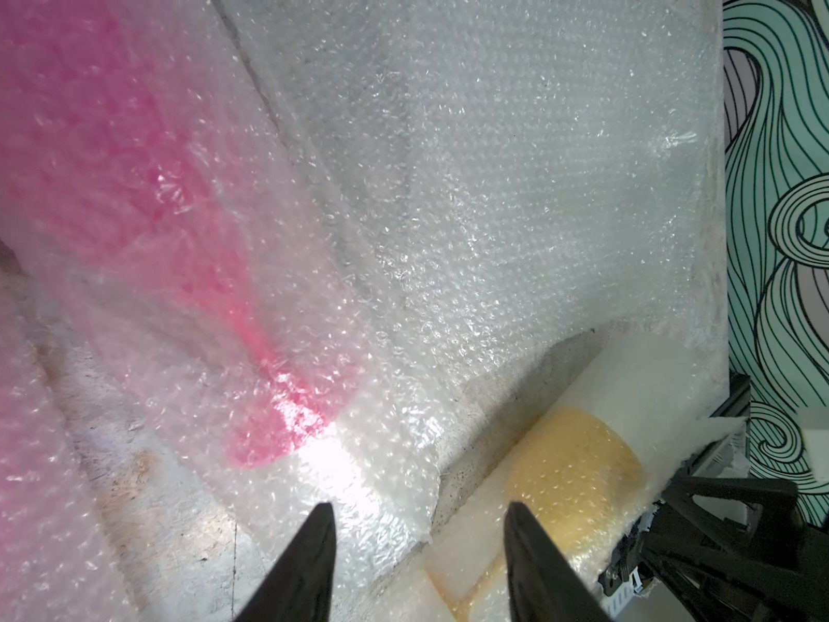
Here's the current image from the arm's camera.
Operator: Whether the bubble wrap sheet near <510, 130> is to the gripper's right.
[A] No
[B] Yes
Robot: B
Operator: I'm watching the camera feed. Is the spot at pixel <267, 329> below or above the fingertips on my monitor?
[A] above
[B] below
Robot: A
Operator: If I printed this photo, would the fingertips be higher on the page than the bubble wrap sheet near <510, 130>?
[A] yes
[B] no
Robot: B
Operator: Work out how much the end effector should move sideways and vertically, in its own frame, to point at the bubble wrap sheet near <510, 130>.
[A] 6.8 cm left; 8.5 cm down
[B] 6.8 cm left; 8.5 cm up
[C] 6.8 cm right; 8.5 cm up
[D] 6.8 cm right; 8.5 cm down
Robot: C
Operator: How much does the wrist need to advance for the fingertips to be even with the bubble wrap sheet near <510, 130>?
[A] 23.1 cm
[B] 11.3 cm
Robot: A
